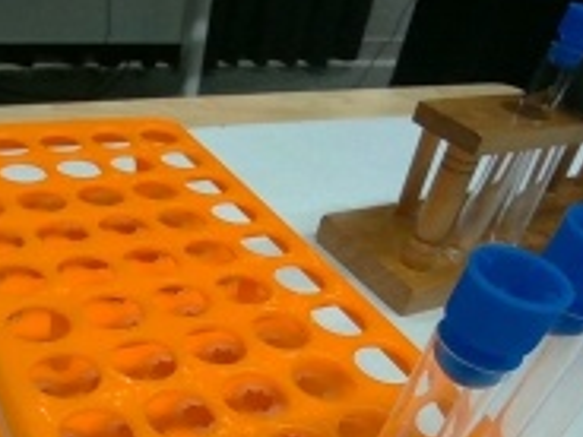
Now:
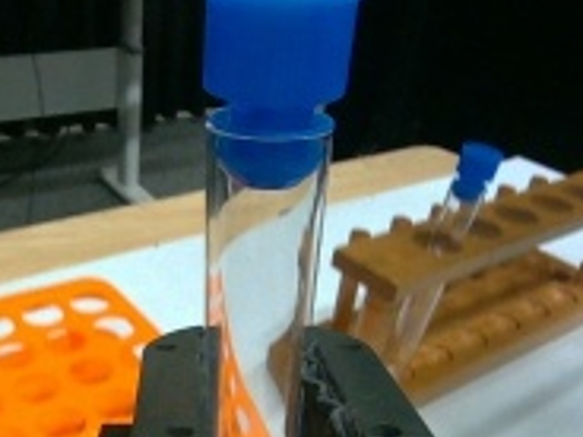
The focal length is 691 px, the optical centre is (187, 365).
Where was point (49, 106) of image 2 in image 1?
[114, 31]
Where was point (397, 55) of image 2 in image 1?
[478, 12]
